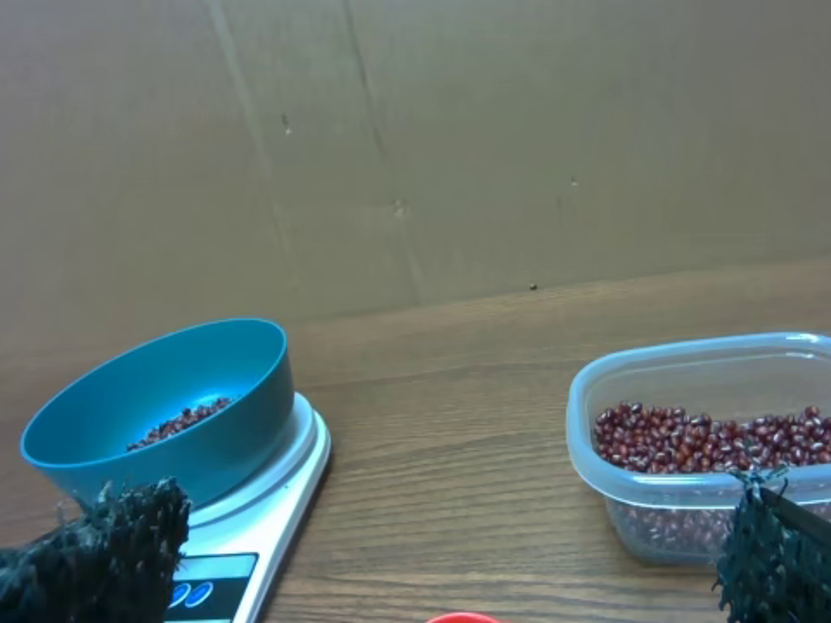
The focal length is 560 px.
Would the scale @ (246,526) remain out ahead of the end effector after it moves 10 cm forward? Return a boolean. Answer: True
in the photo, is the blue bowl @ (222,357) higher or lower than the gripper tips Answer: Higher.
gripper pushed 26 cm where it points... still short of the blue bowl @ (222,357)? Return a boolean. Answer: True
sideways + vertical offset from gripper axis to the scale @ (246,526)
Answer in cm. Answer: 13.5 cm to the left and 19.6 cm down.
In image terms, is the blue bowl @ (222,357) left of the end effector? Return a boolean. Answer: True
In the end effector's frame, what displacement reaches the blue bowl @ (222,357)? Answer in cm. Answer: 19.5 cm to the left, 15.1 cm down and 31.9 cm forward.
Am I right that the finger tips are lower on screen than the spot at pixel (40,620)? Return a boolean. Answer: False.
